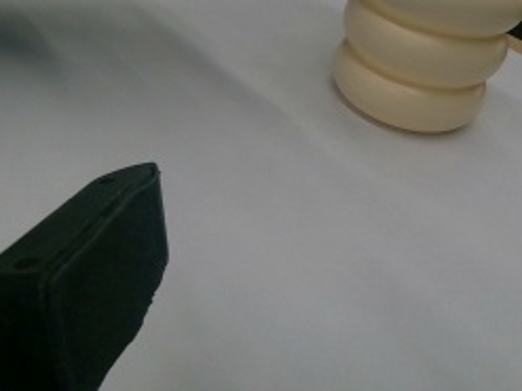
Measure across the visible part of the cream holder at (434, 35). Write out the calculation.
True span ≈ 9.6 cm
Edges: (347, 6), (503, 58)
Span in pixels = √((503 - 347)² + (58 - 6)²) = 164 px
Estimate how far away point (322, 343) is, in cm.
16.6
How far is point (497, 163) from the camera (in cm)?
28.2
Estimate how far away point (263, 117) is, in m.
0.269
